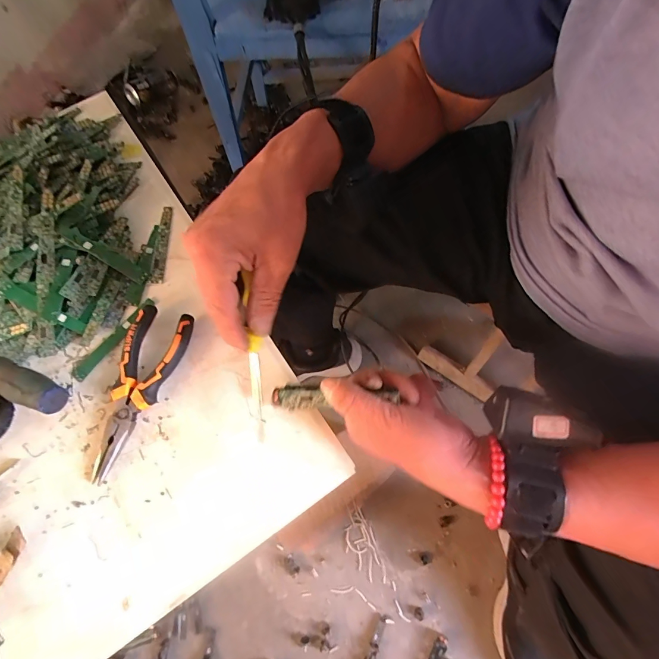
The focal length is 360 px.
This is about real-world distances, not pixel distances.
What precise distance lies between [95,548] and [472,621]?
602 mm

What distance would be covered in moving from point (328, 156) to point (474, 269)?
219 millimetres

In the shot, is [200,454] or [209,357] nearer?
[200,454]

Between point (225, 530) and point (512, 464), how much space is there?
218 mm

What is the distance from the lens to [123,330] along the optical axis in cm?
35.6

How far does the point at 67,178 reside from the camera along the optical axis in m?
0.401

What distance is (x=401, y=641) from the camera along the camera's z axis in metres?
0.587

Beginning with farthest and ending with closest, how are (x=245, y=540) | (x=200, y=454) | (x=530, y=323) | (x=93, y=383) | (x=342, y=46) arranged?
1. (x=342, y=46)
2. (x=530, y=323)
3. (x=93, y=383)
4. (x=200, y=454)
5. (x=245, y=540)

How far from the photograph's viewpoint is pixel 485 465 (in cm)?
24.3

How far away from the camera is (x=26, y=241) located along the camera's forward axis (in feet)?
1.184

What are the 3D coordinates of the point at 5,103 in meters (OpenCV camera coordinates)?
(-0.809, -0.564, 0.896)

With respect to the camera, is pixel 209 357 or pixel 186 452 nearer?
pixel 186 452

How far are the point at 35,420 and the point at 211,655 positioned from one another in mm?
543

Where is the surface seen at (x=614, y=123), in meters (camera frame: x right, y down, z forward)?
(0.178, -0.129, 0.224)

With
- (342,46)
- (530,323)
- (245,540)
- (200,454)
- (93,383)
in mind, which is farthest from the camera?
(342,46)

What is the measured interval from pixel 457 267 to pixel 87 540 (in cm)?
41.9

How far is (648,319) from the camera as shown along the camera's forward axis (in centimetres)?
27.4

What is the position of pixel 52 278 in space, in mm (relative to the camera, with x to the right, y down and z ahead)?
(-276, -51, 357)

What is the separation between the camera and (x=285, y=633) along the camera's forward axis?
607 mm

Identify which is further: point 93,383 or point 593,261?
point 93,383

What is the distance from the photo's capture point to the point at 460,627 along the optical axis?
0.586m

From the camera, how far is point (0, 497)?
11.92 inches

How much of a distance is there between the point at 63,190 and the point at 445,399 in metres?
0.683
